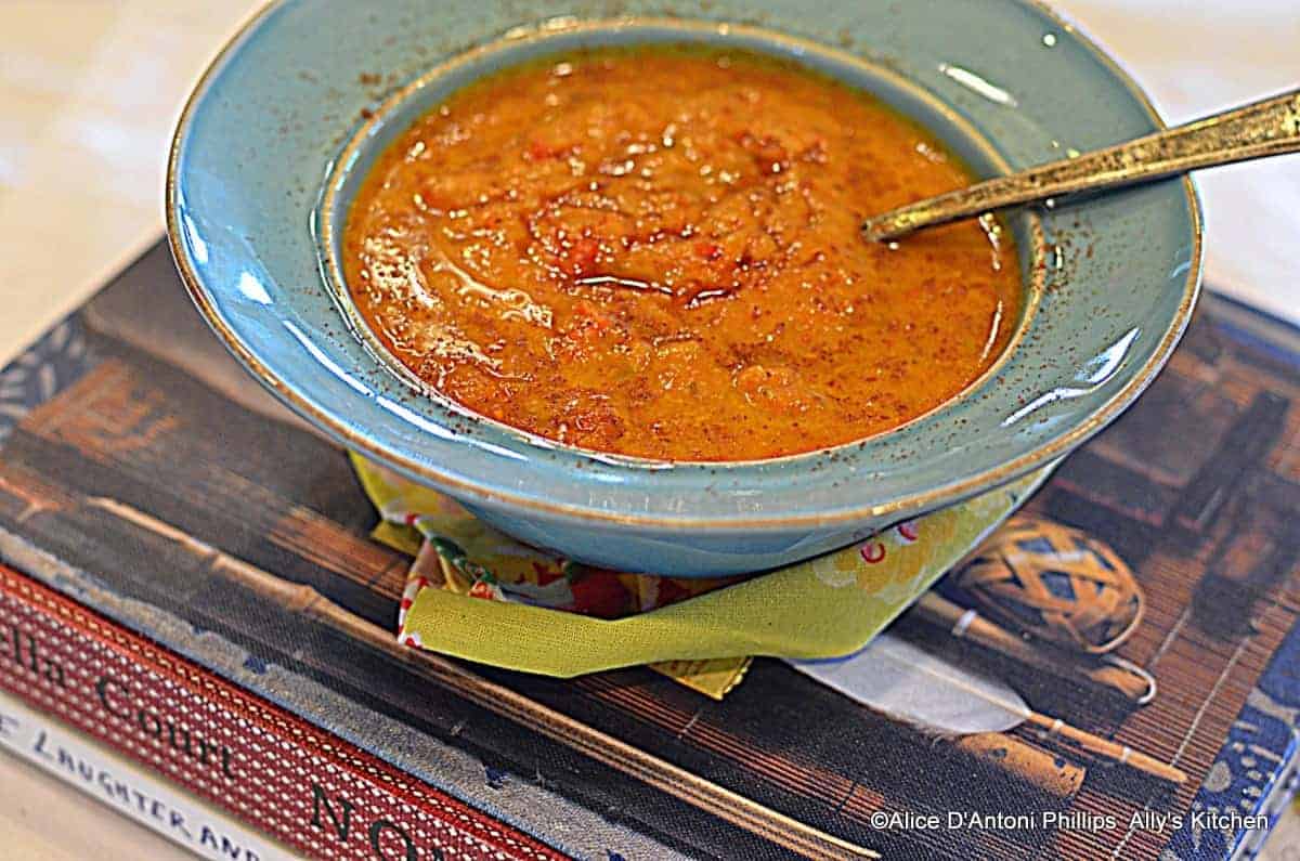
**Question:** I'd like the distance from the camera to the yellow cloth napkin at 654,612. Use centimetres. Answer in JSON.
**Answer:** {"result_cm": 52.5}

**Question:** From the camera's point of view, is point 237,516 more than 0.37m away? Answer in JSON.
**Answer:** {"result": true}

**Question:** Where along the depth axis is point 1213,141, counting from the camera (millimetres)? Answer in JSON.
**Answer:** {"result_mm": 520}

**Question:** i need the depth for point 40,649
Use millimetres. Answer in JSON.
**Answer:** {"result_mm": 546}

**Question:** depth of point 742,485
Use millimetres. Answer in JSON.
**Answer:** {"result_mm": 471}

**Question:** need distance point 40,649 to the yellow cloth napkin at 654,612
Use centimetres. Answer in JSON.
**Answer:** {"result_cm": 15.1}

